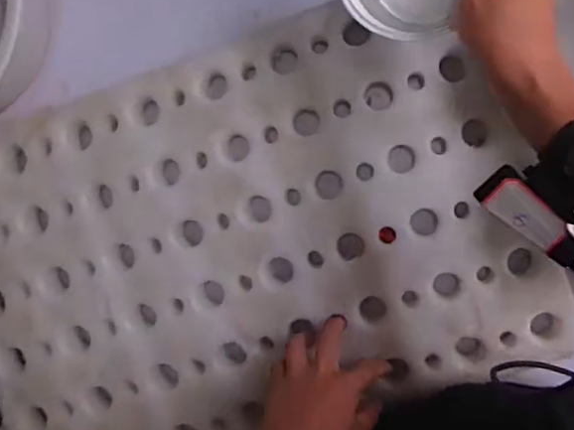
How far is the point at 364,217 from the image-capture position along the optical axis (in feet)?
1.80

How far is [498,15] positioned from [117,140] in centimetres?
37.1

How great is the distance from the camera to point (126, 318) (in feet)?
1.93

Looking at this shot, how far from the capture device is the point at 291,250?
56.2 centimetres

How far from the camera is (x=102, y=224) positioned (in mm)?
592

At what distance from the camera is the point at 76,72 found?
24.76 inches

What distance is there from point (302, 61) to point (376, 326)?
0.823ft

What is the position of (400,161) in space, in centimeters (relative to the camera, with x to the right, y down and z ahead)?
(10.6, -5.0, 55.6)

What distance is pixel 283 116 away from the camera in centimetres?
54.8

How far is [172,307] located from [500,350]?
30.1cm

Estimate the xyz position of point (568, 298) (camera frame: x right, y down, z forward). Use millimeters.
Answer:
(246, 72, 528)

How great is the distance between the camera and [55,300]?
0.59 metres

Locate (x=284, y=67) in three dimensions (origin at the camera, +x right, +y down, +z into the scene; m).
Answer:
(-0.002, -0.142, 0.573)

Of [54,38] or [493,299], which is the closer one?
[493,299]

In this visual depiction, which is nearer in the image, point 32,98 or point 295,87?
point 295,87

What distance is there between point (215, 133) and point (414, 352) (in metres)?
0.27

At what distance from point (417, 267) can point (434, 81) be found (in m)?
0.17

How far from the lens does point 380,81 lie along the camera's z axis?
0.54 metres

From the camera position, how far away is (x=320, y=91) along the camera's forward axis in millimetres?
544

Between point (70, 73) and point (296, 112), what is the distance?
25.2 centimetres
